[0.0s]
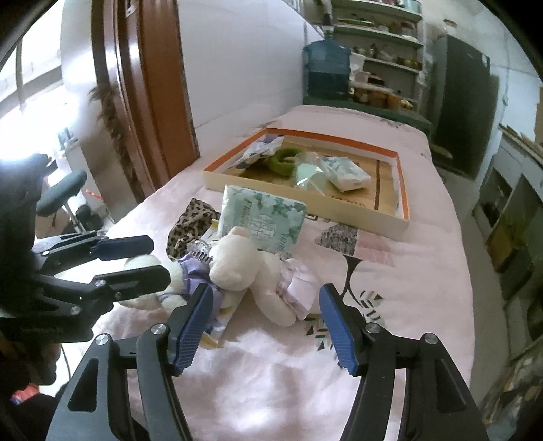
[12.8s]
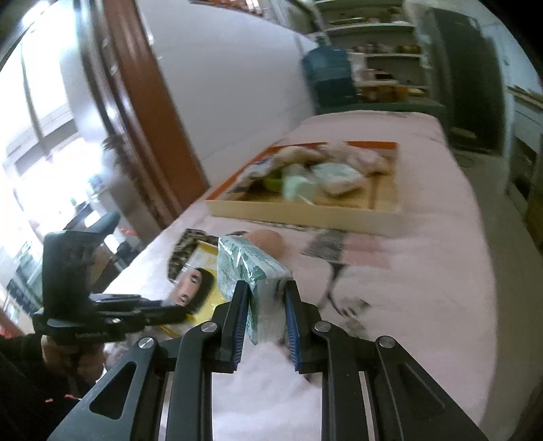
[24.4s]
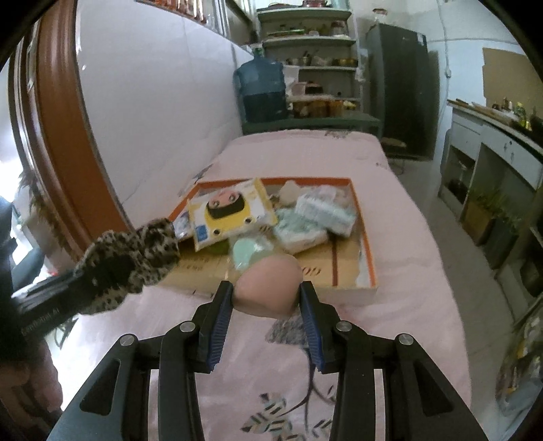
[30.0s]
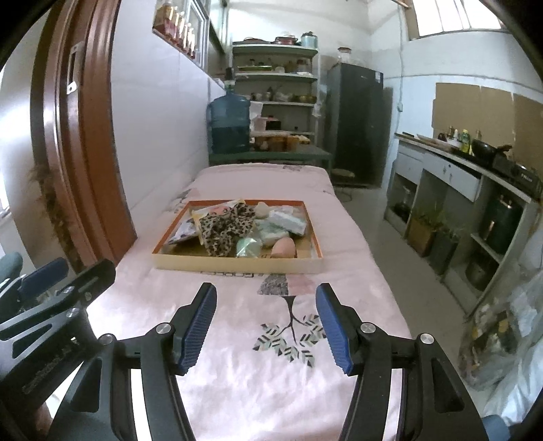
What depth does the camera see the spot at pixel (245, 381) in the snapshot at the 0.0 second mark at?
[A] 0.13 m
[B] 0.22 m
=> [A] 0.13 m
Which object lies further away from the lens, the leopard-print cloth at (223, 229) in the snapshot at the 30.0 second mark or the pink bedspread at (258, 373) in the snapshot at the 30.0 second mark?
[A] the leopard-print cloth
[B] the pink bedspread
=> [A] the leopard-print cloth
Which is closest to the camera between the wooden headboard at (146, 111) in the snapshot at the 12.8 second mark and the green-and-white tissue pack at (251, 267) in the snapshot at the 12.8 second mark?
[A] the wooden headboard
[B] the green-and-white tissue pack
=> [B] the green-and-white tissue pack
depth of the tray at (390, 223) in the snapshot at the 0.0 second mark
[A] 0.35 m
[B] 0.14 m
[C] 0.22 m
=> [C] 0.22 m
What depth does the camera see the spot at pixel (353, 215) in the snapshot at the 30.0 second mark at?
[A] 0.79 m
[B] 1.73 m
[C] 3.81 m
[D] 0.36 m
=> [B] 1.73 m
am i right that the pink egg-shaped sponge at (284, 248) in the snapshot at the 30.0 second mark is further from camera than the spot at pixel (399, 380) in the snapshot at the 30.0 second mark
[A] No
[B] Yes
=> [B] Yes
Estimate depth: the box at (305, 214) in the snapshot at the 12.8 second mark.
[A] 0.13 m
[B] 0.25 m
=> [B] 0.25 m
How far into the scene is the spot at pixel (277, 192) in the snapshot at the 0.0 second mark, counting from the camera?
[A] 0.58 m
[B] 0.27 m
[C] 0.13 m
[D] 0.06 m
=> [B] 0.27 m
